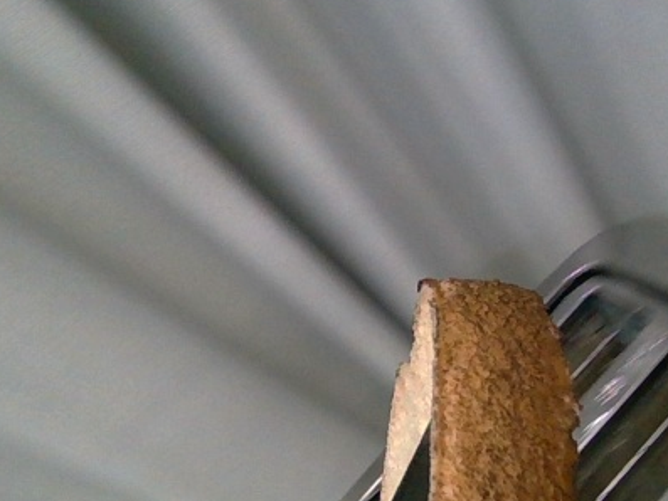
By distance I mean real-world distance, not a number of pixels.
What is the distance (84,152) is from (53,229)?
0.137 ft

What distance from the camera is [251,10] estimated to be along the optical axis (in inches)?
14.17

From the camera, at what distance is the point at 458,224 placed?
476 mm

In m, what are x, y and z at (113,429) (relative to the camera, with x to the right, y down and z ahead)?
(-0.116, 0.095, 0.361)

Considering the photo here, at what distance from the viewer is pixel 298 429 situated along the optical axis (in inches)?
16.67

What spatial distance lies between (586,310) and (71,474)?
29.4cm

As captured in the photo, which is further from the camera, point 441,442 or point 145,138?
point 145,138

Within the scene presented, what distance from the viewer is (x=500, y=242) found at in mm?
488

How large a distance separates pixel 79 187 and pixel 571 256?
253 millimetres

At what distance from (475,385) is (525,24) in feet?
1.433

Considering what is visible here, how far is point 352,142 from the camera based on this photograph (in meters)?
0.413

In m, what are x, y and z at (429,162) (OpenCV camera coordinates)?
(0.066, -0.060, 0.454)

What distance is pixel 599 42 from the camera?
45.4cm

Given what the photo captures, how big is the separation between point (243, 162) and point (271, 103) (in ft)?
0.131

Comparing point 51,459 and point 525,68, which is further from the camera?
point 525,68

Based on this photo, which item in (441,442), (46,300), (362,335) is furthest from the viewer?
(362,335)

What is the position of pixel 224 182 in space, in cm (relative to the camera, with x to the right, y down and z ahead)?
(-5.7, -3.6, 36.3)

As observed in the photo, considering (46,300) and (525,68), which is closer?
(46,300)

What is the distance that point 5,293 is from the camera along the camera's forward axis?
0.329 m

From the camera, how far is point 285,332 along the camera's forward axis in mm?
428

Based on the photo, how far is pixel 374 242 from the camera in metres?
0.416

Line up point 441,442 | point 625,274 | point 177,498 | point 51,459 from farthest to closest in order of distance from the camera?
point 177,498
point 51,459
point 625,274
point 441,442

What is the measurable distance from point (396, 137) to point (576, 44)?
148 millimetres
